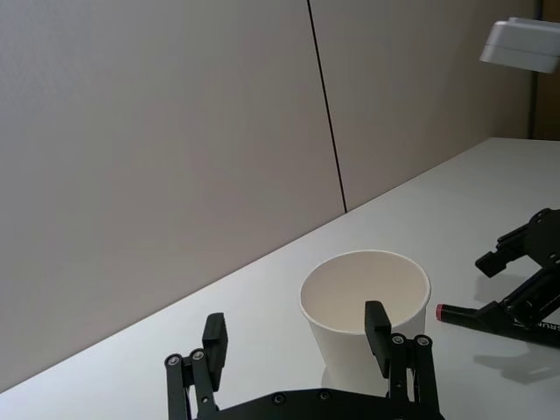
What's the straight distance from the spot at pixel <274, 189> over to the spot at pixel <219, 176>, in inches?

3.6

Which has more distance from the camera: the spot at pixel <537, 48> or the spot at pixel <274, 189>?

spot at pixel <274, 189>

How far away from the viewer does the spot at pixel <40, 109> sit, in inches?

14.0

